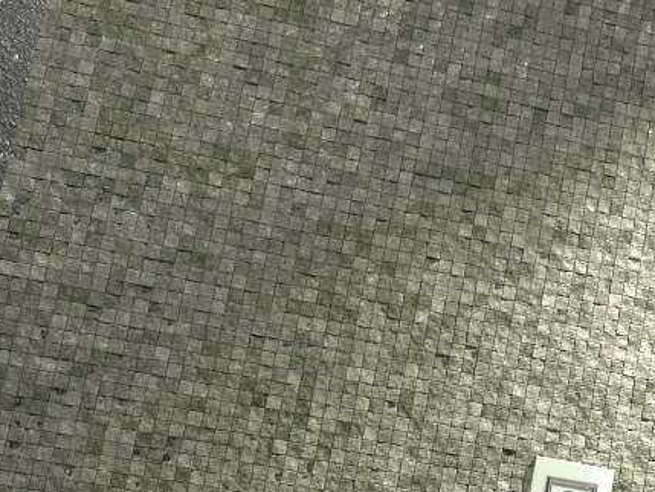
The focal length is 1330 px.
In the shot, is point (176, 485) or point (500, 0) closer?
point (176, 485)

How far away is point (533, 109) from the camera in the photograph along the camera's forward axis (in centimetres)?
209

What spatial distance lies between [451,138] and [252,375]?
46 centimetres

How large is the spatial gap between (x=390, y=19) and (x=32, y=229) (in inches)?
23.6

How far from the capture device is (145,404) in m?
2.01

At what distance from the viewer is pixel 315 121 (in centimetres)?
208

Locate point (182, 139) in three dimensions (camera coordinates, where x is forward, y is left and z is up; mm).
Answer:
(2079, 201, 152)

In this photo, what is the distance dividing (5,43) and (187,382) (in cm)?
55

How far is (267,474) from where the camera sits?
199cm

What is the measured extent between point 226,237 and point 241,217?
4 cm

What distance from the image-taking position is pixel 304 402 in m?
2.01

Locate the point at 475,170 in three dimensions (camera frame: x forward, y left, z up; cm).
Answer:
(207, -22, 12)

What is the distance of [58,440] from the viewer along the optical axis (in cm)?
200

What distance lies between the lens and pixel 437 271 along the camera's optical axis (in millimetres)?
2044

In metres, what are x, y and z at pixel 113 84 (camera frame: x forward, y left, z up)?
(2.09, 0.29, 0.23)

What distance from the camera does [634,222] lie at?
2.06 meters

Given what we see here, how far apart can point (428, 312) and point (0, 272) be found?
59 centimetres

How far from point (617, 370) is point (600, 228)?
0.22 metres

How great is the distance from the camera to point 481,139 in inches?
81.9
